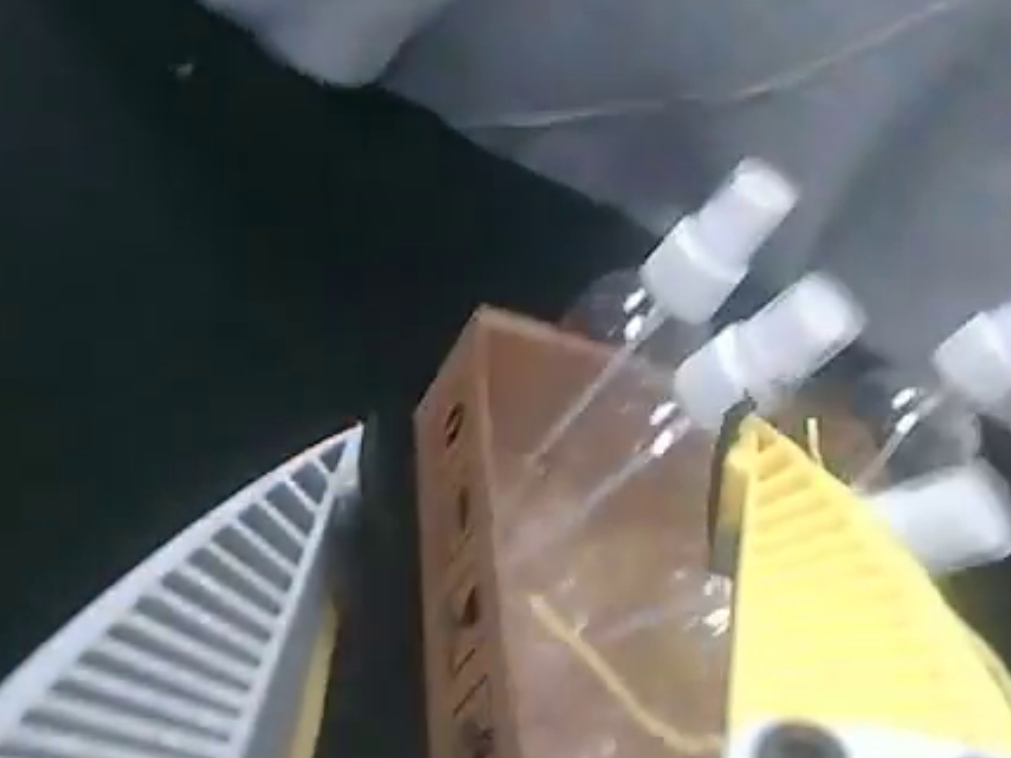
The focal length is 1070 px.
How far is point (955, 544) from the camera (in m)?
0.197
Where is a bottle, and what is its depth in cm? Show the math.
Location: (693, 270)
Endpoints: (613, 275), (673, 342)
Size in pixels = sqrt((673 - 613)^2 + (342 - 275)^2) = 90 px
True size ≈ 2.5 cm
Distance from the camera = focal length * true size / size in pixels = 1070 * 2.5 / 90 = 29.7 cm
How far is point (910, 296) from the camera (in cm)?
52.9
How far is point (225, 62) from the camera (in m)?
0.467
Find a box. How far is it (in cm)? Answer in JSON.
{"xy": [572, 652], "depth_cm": 31.9}
